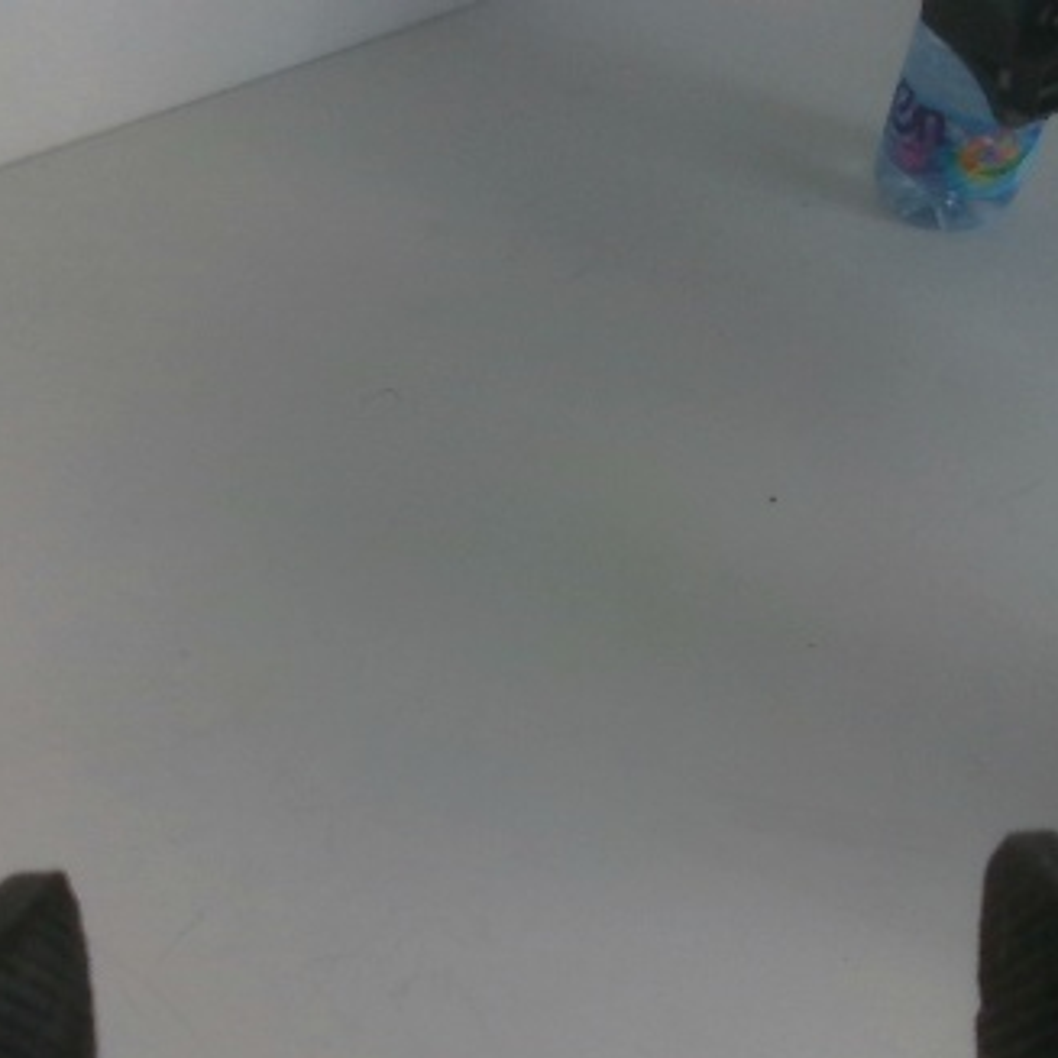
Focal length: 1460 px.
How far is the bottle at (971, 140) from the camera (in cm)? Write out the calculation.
True size ≈ 6.2 cm
Edge pixels: (892, 116), (1031, 158)
Size in the image = sqrt((1031 - 892)^2 + (158 - 116)^2) = 145 px
Distance from the camera = focal length * true size / size in the image = 1460 * 6.2 / 145 = 62.4 cm
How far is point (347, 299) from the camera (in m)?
0.625
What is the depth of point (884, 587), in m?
0.532
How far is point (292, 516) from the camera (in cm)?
54.4
